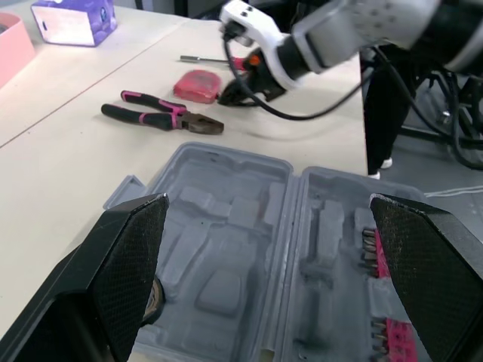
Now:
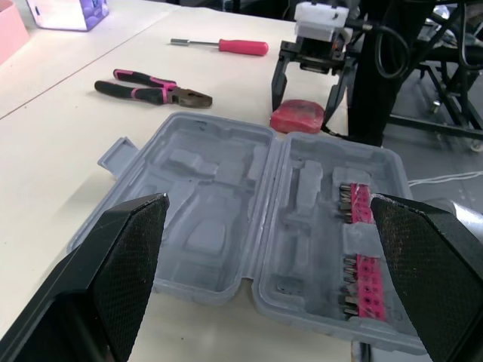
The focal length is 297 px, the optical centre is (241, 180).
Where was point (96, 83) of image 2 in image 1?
[103, 106]
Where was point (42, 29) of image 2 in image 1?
[49, 44]
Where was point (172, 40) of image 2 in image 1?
[181, 57]
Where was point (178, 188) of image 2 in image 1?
[189, 232]
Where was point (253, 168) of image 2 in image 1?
[269, 210]
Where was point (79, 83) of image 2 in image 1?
[85, 105]
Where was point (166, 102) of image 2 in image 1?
[175, 127]
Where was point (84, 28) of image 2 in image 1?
[92, 43]
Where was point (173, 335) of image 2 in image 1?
out of view
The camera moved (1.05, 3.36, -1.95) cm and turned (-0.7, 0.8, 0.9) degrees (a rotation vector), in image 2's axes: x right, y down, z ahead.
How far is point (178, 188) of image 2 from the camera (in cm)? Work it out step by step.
Match in image 1: (189, 232)
Lens distortion: small
Corrected for the turn = (189, 232) rotated by (0.7, -0.8, -0.9) degrees = (186, 229)
Parallax in y = 229 - 188 = 41 px
Pixels from centre = 229 - 180 = 49 px
Depth = (focal length × move down - pixels from centre × move ahead) / parallax = (297 × 3.36 - 49 × (-1.95)) / 41 = (997.92 - (-95.55)) / 41 = 1093.47 / 41 = 26.7 cm
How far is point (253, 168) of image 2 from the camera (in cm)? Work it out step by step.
Match in image 1: (269, 210)
Lens distortion: small
Corrected for the turn = (269, 210) rotated by (0.7, -0.8, -0.9) degrees = (265, 206)
Parallax in y = 206 - 168 = 38 px
Pixels from centre = 206 - 180 = 26 px
Depth = (focal length × move down - pixels from centre × move ahead) / parallax = (297 × 3.36 - 26 × (-1.95)) / 38 = (997.92 - (-50.7)) / 38 = 1048.62 / 38 = 27.6 cm
